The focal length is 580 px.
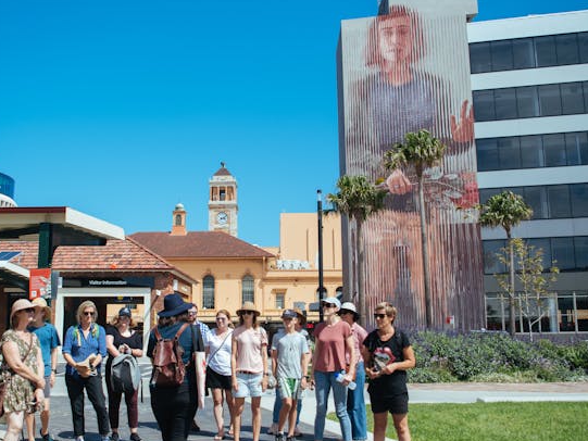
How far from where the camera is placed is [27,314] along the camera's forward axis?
19.6 feet

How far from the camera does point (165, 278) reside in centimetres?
2718

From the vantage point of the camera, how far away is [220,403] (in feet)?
28.1

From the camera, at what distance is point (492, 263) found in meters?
39.0

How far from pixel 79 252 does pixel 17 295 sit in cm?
380

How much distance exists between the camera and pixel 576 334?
3657cm

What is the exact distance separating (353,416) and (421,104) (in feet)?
115

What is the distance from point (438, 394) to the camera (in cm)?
1295

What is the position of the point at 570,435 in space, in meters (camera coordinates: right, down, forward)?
(4.05, 3.16, 8.56)

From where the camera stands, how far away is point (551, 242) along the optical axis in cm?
3885

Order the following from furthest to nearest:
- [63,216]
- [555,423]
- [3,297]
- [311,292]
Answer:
1. [311,292]
2. [3,297]
3. [63,216]
4. [555,423]

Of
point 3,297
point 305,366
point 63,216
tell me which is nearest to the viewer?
point 305,366

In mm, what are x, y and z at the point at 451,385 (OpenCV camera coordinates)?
(4237, 4443, 15581)

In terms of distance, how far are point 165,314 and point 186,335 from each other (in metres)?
0.29

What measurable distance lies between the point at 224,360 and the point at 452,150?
34.1 m

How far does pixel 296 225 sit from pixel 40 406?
6329 centimetres

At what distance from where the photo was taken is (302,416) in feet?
34.3

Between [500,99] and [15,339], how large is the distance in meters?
40.0

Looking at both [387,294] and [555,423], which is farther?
[387,294]

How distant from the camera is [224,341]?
8.55 m

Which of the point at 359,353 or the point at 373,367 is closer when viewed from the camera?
the point at 373,367

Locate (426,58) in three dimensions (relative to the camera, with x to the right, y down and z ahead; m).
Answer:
(9.15, -11.22, 41.00)

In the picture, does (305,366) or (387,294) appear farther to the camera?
(387,294)
